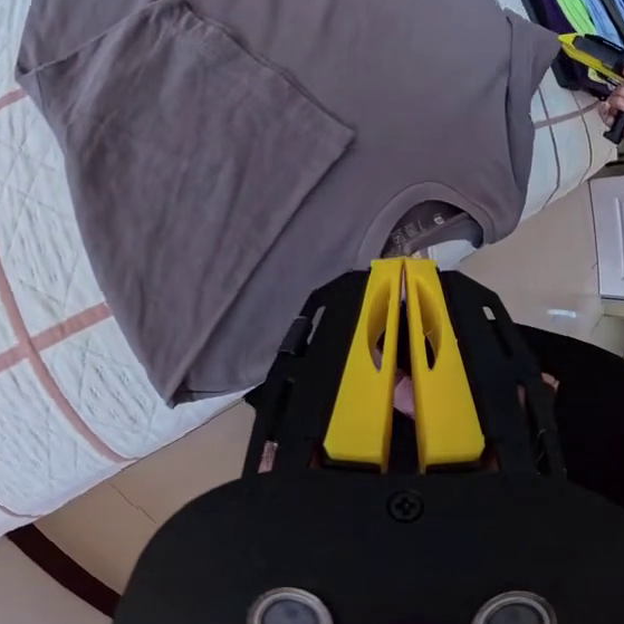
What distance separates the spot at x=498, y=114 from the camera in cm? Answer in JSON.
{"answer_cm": 30.4}
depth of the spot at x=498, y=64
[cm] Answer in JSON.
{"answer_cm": 29.2}
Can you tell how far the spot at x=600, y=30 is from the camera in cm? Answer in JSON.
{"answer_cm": 23.3}
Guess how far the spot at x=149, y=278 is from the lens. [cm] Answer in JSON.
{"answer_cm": 22.0}
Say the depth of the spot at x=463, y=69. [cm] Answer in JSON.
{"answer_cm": 27.7}
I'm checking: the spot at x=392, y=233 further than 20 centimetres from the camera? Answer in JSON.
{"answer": true}
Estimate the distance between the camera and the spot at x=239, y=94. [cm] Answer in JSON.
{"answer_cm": 21.4}
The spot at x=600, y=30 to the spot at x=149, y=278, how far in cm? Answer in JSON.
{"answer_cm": 77.3}
